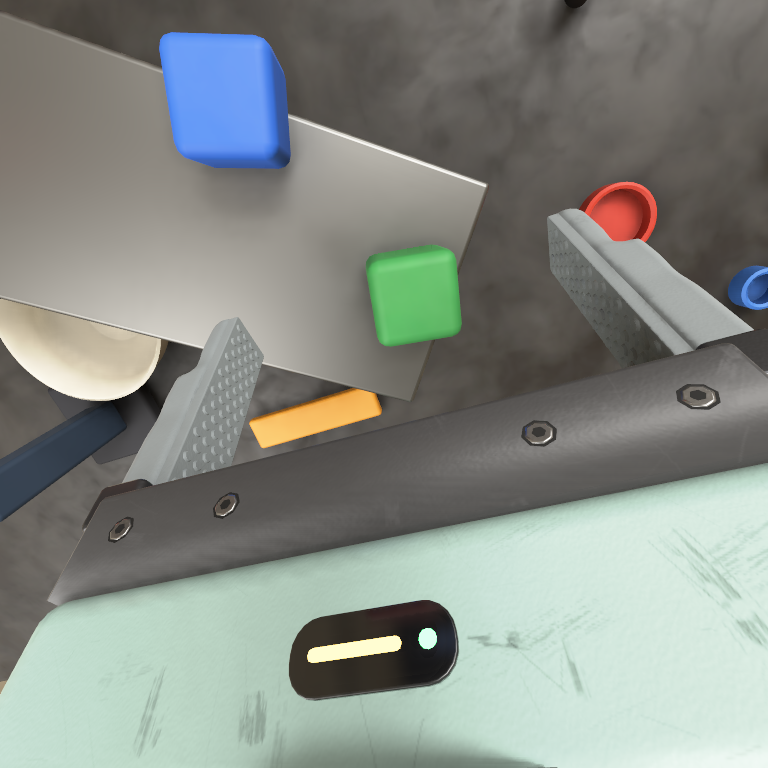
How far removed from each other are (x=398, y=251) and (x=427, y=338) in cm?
4.8

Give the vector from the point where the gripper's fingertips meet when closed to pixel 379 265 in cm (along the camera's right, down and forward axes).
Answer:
(-0.4, -2.1, 3.8)

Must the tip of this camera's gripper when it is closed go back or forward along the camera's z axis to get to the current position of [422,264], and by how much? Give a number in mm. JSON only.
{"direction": "forward", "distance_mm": 37}

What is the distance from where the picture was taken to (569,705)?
3.7cm

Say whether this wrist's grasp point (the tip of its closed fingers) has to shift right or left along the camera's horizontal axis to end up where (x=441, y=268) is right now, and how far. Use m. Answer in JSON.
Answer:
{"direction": "right", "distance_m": 0.024}

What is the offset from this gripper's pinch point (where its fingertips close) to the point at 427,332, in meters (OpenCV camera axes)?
(0.019, 0.008, 0.049)

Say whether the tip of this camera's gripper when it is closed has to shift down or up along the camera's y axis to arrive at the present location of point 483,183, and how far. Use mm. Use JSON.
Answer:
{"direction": "up", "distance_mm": 71}

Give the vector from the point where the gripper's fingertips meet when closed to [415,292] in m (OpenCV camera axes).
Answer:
(0.012, -0.010, 0.042)

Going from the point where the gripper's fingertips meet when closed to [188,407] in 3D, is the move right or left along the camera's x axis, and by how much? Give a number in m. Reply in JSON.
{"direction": "left", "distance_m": 0.058}

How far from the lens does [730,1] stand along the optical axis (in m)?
0.254

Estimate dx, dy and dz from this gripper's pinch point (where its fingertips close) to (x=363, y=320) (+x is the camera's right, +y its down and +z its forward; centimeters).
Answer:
(-1.4, -0.4, 8.8)

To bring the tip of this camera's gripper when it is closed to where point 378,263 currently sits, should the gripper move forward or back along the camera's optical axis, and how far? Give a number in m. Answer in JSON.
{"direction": "forward", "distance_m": 0.038}

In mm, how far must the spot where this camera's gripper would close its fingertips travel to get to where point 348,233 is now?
87

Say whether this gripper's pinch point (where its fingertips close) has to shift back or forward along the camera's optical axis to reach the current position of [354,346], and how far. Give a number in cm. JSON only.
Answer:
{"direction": "forward", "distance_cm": 9.3}

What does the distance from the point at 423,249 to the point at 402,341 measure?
1.78 inches

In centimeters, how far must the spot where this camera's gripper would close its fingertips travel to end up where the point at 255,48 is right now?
10.4

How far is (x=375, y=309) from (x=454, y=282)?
3.8cm

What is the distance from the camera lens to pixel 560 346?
1.120 feet

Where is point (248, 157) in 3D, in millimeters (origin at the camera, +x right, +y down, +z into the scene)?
(-55, -92, 169)

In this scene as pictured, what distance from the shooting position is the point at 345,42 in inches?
10.81
